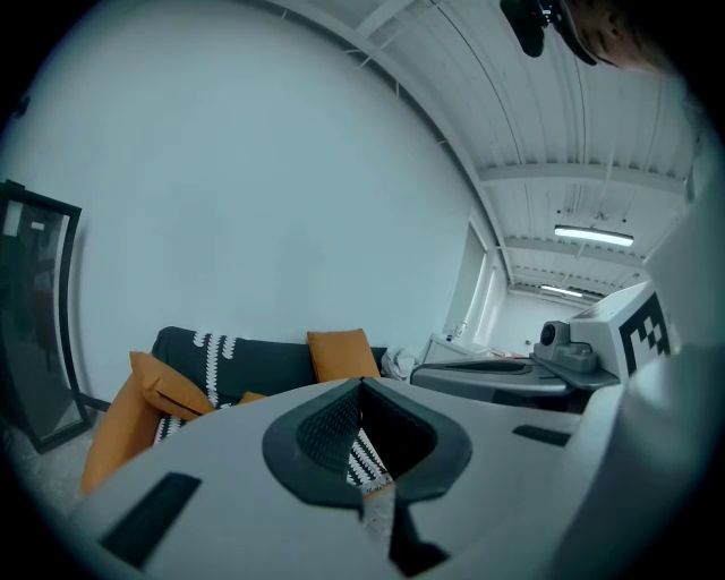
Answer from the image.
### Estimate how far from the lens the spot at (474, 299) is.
The spot at (474, 299) sits about 2.977 meters away.

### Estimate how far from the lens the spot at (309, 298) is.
The spot at (309, 298) sits about 0.897 meters away.

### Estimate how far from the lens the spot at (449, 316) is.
The spot at (449, 316) sits about 2.161 meters away.

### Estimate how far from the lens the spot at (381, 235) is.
The spot at (381, 235) sits about 1.121 meters away.

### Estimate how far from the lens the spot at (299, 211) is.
The spot at (299, 211) sits about 0.782 meters away.

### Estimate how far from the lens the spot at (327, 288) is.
The spot at (327, 288) sits about 0.954 meters away.

